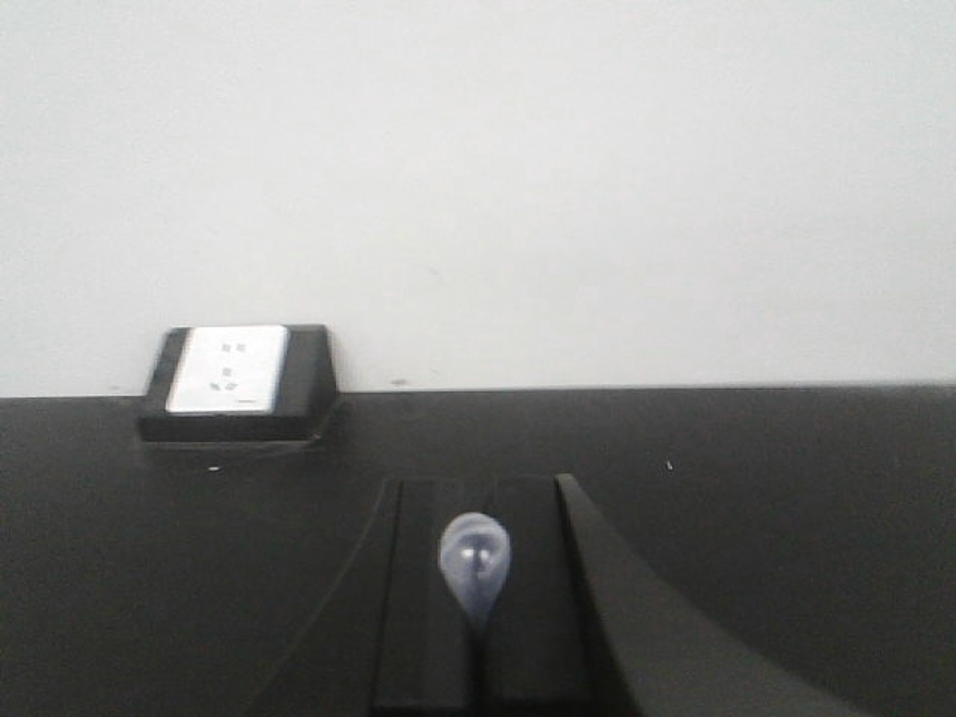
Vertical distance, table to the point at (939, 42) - 0.273 metres
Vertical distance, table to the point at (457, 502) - 0.232 metres
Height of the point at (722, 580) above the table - 0.000 metres
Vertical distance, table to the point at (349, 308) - 0.081 metres
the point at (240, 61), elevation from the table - 0.290 metres
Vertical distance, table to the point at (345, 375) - 0.016 metres
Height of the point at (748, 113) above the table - 0.229 metres
